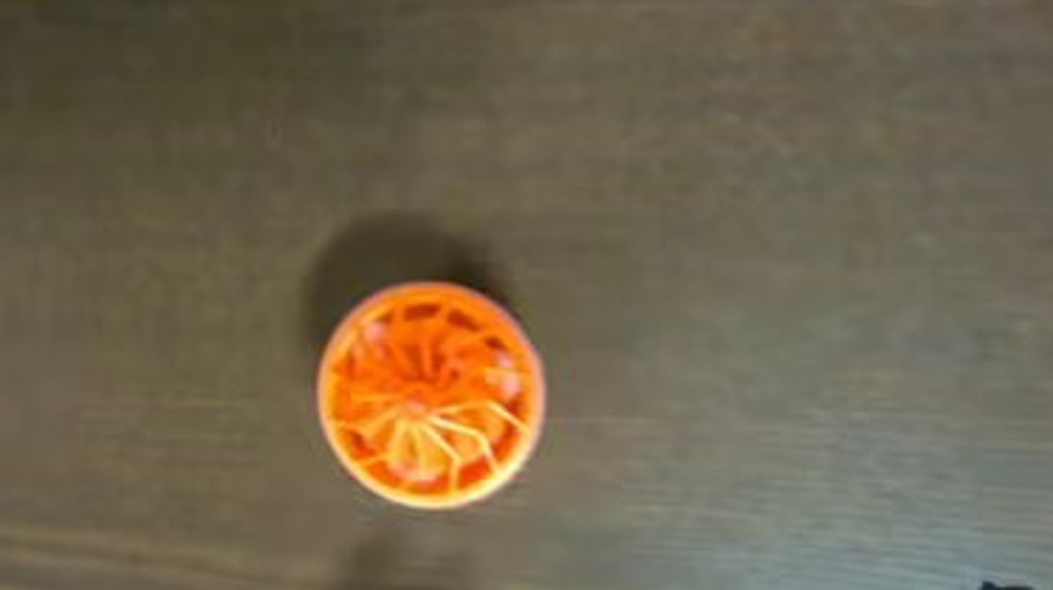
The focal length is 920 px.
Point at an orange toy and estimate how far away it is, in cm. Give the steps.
Position in the image: (430, 388)
Edges: (320, 395), (543, 395)
Apparent size = 543 - 320 = 223 px
Actual size: about 5.2 cm
Depth = focal length * actual size / apparent size = 920 * 5.2 / 223 = 21.5 cm
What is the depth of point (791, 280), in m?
0.220
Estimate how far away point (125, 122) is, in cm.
24.1
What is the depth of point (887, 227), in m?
0.215
